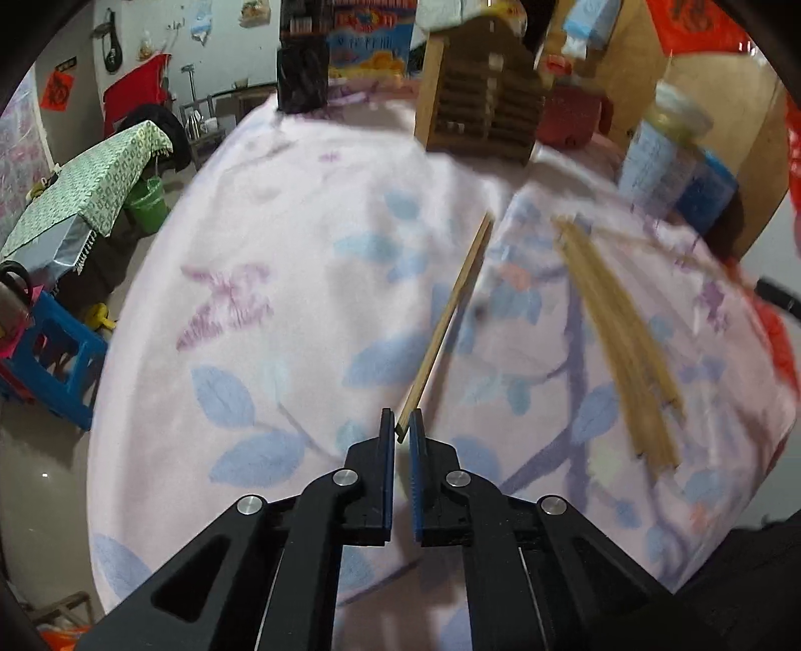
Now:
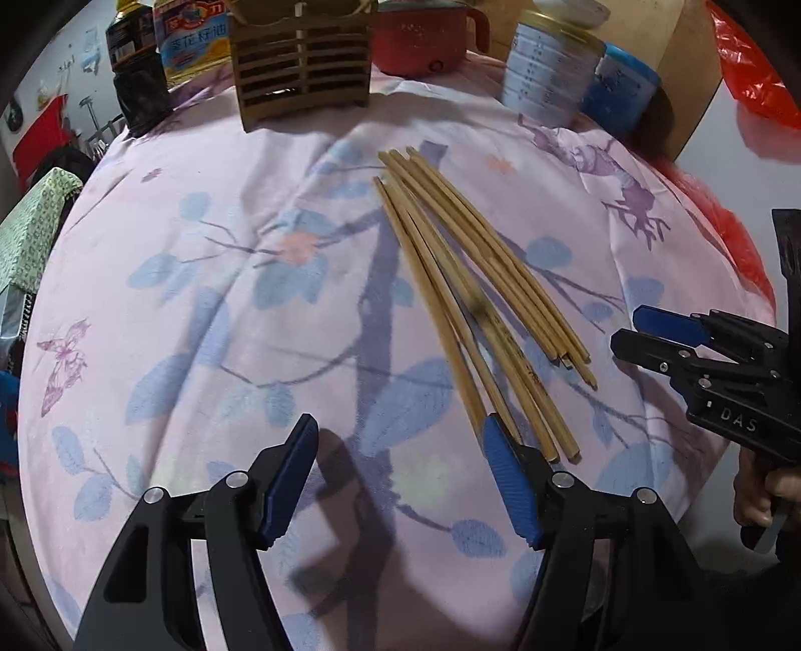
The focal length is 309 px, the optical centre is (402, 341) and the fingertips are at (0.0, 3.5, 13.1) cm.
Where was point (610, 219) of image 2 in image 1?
[694, 308]
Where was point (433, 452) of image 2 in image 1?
[609, 447]
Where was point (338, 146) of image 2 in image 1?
[520, 198]
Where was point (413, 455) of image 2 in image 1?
[599, 447]
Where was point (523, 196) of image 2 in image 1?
[644, 279]
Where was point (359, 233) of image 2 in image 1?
[555, 280]
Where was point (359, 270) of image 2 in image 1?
[561, 309]
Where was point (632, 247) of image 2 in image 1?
[708, 332]
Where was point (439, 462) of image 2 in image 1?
[612, 455]
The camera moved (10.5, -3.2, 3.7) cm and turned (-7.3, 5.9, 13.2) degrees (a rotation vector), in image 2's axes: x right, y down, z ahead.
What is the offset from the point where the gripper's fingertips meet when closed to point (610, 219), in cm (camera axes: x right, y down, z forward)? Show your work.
In image 1: (694, 308)
Lens distortion: too large to triangulate
Estimated depth ≈ 21.7 cm
Right of the camera ≈ 18.8 cm
Down from the camera ≈ -11.0 cm
Offset = (right, down, depth) - fingertips = (18.8, -11.0, 21.7) - (0.0, 3.5, 13.1) = (18.8, -14.5, 8.6) cm
Would closing now pinch that exact spot? no
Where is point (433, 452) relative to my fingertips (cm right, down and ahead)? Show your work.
In image 1: (609, 447)
Lens distortion: too large to triangulate
Estimated depth ≈ 12.7 cm
Right of the camera ≈ 1.3 cm
Down from the camera ≈ 4.8 cm
Offset = (right, down, depth) - fingertips = (1.3, 4.8, 12.7) - (0.0, 3.5, 13.1) = (1.3, 1.3, -0.4) cm
Would closing now pinch that exact spot? maybe
